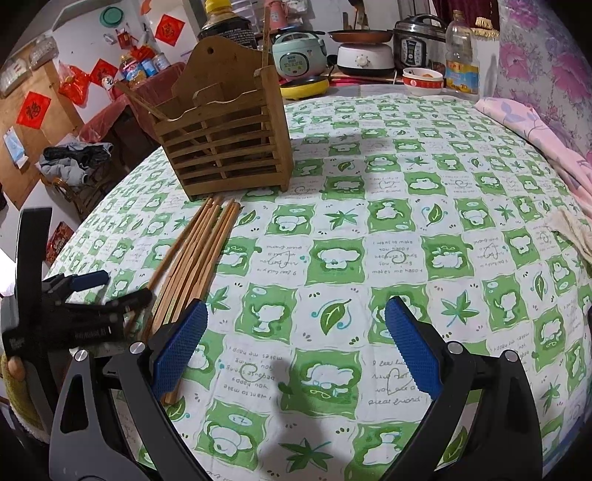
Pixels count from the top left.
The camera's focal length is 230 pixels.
| point x=275, y=56 distance to camera (centimetres) | 71 |
| point x=393, y=229 distance to camera (centimetres) | 19 |
| farther item, point x=432, y=181 vs point x=164, y=76 | point x=164, y=76 |
| less depth (point x=241, y=384 vs point x=150, y=114) | point x=241, y=384 |
| measured depth of point x=245, y=90 (centimetres) | 22 |
| point x=432, y=181–point x=241, y=384 distance (centimetres) | 26 |
| point x=245, y=90 to point x=275, y=56 dist (centimetres) | 74 |
| line length point x=164, y=76 to point x=393, y=229 (centimetres) | 211 |
